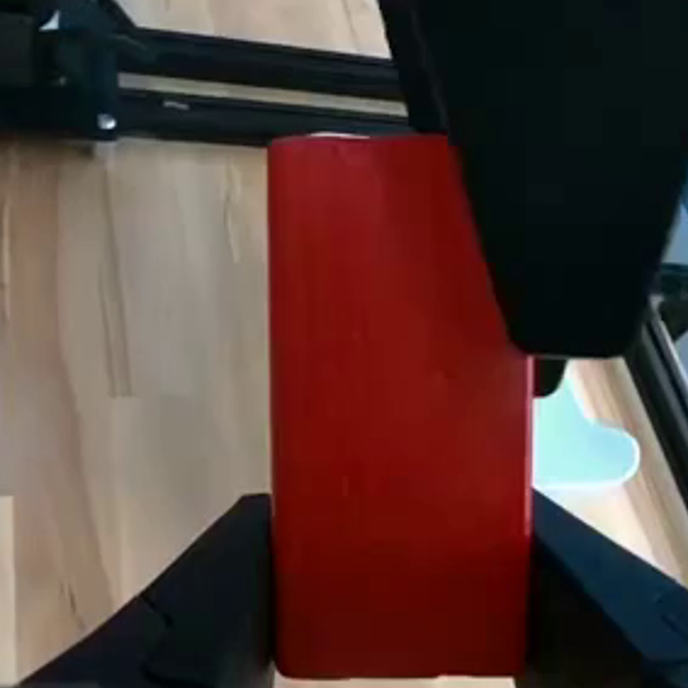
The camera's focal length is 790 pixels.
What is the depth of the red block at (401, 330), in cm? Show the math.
Physical size ~ 6.0 cm
Edges: (401, 139), (401, 674)
Size in the image = 674 - 139 = 535 px
Distance from the camera = focal length * physical size / size in the image = 790 * 6.0 / 535 = 8.9 cm
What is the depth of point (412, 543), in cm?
8.9
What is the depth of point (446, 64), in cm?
6.7
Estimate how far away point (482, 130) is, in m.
0.070
